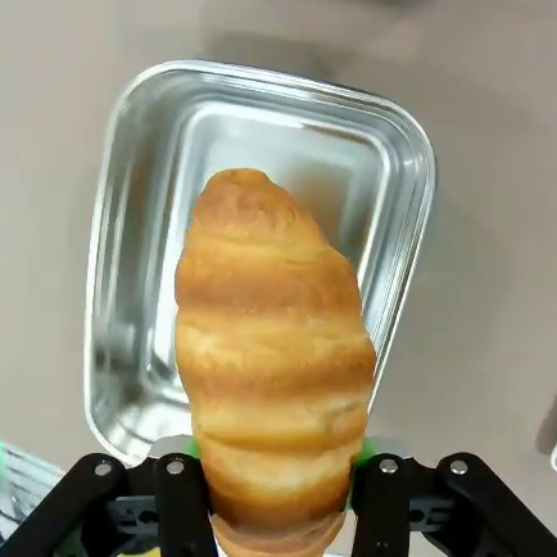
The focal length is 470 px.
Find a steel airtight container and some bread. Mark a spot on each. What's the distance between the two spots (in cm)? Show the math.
Steel airtight container: at (134, 198), depth: about 20.0 cm
Bread: at (274, 338), depth: about 9.9 cm
Gap across the image: about 7.9 cm
Depth gap = 20.0 - 9.9 = 10.1 cm
Total distance = sqrt(gap across the image^2 + depth gap^2) = sqrt(7.9^2 + 10.1^2) = 12.8 cm
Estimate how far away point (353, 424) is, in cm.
10.5
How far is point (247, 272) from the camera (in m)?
0.101
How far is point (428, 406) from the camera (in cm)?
24.6
